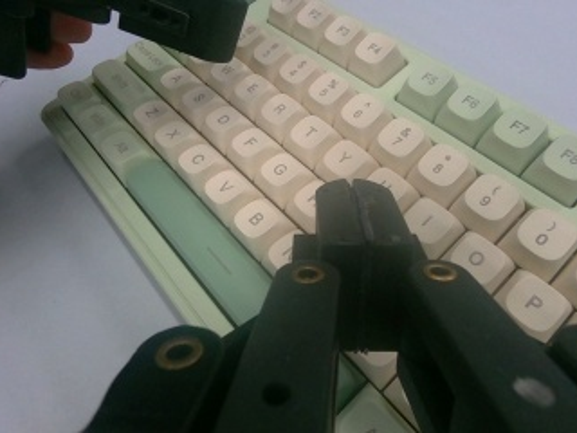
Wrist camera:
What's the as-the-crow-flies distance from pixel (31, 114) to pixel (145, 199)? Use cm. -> 12.7
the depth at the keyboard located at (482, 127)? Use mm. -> 133
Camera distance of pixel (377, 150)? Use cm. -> 14.0
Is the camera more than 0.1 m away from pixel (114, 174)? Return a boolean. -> true
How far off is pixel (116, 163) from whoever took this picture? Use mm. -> 164
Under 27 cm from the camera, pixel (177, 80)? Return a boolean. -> true
